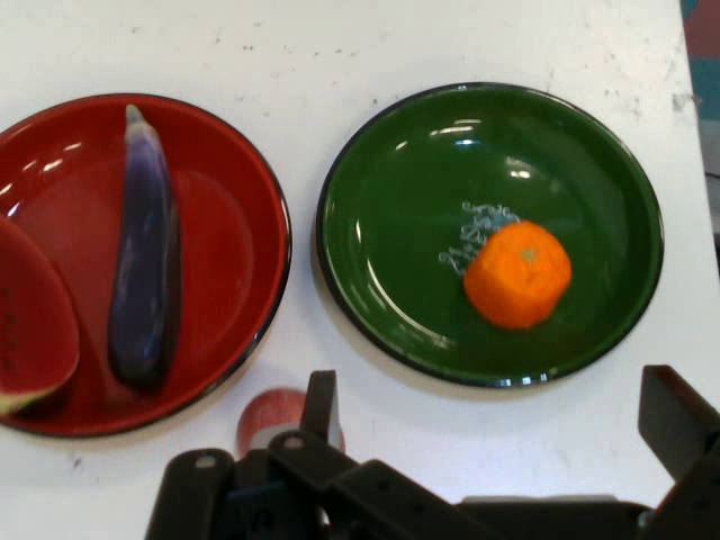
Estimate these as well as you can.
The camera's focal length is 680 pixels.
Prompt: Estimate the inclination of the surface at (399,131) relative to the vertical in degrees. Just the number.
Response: 40

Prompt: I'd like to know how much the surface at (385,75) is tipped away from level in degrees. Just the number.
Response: 0

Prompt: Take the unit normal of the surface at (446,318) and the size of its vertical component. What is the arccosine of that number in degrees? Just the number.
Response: 1

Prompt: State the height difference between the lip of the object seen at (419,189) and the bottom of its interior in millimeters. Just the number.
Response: 27

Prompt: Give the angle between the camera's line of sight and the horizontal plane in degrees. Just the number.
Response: 67

